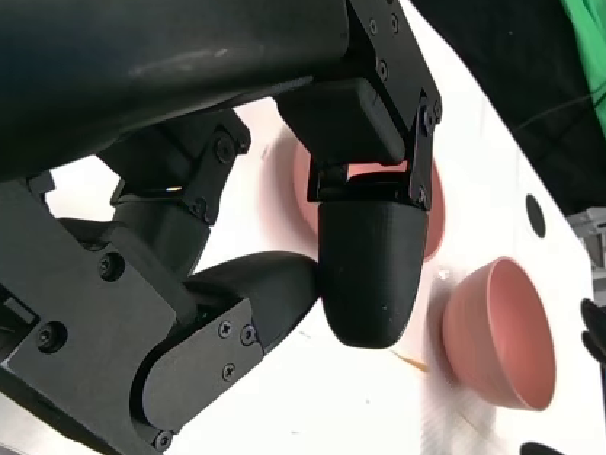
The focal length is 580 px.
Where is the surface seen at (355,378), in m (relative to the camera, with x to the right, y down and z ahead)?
(0.032, 0.092, 0.353)

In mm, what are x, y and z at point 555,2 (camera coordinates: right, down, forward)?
(365, -327, 790)

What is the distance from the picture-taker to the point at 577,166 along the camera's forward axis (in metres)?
0.978

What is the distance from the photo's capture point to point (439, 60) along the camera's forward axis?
587mm

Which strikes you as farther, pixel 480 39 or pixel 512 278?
pixel 480 39

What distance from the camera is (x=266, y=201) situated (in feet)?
1.106

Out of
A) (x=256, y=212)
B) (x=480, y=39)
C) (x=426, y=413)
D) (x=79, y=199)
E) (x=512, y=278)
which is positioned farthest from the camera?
(x=480, y=39)

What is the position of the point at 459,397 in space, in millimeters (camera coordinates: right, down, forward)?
(121, 132, 439)

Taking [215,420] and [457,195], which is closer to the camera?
[215,420]

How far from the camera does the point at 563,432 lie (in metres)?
0.572

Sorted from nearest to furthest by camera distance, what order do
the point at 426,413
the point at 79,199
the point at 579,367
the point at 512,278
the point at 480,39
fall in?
the point at 79,199
the point at 426,413
the point at 512,278
the point at 579,367
the point at 480,39

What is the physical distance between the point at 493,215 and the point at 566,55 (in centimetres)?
41.7

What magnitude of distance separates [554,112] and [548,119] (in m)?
0.018

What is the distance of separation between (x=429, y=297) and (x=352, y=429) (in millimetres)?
141

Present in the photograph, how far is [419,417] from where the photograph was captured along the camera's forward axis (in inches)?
15.45

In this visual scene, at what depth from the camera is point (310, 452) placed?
311mm

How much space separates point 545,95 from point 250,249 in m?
0.749

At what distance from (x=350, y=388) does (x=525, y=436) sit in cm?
24.7

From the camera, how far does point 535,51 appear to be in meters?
0.845

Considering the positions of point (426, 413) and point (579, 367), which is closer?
point (426, 413)

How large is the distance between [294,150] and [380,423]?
180 millimetres

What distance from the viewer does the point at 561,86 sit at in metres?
0.880

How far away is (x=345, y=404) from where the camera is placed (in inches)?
13.41
